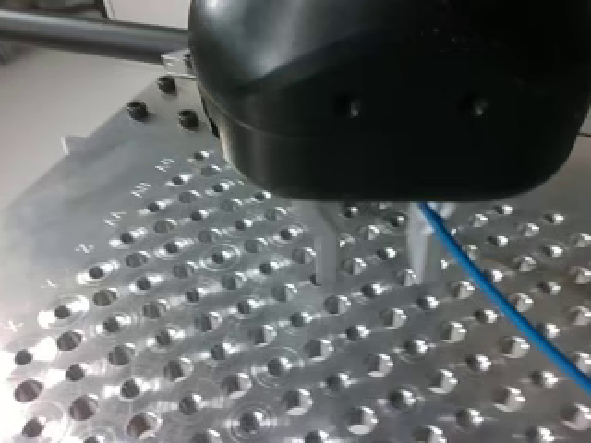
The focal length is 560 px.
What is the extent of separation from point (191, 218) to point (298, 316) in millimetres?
71

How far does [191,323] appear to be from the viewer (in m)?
0.19

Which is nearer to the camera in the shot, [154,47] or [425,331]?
[425,331]

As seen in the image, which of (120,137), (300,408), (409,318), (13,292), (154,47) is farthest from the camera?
(154,47)

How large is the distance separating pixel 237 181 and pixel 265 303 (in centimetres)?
7.4

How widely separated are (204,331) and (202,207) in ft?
0.22

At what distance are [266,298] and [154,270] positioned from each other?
4.6cm

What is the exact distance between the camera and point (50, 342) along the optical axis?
0.19m

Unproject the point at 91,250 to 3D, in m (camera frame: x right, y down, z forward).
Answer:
(-0.079, 0.011, 0.225)

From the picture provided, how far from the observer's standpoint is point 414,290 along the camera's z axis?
0.20 metres

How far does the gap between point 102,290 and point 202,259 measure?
0.04 metres

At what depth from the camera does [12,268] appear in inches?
8.66

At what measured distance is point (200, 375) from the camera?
0.583ft

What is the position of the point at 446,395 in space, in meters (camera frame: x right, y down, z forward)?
(0.045, 0.053, 0.166)

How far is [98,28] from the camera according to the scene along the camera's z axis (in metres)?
0.47

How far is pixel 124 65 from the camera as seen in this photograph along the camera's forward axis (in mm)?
1924

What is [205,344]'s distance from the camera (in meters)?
0.19

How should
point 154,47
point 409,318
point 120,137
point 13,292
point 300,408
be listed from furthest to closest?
point 154,47 → point 120,137 → point 13,292 → point 409,318 → point 300,408

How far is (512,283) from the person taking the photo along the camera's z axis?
0.651 feet

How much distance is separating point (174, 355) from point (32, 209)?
0.351 ft

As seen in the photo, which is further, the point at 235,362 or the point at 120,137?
the point at 120,137

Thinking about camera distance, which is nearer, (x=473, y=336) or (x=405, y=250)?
(x=473, y=336)

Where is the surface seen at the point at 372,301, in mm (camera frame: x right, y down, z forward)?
(27, 28, 196)
